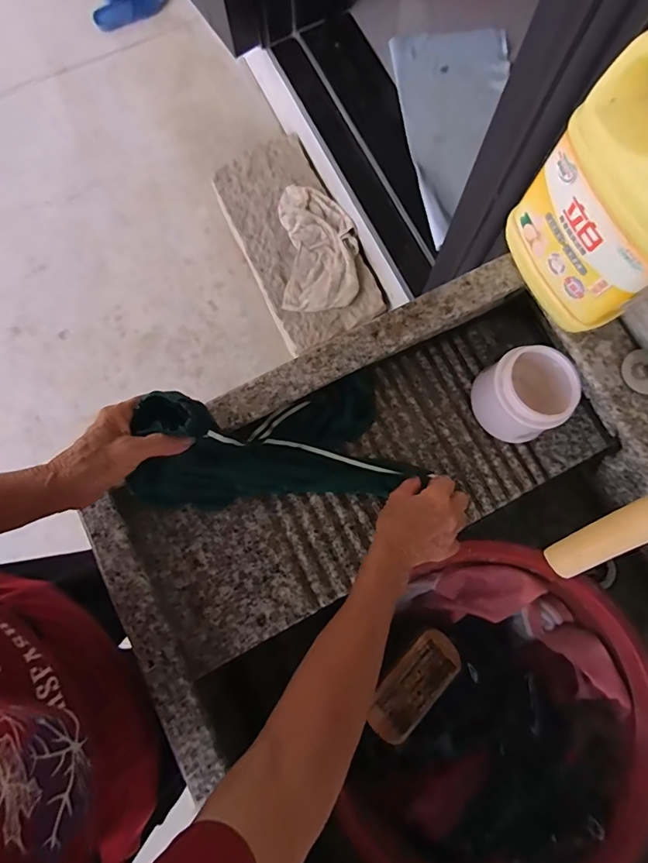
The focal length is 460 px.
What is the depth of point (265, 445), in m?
0.438
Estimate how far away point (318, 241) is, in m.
1.182
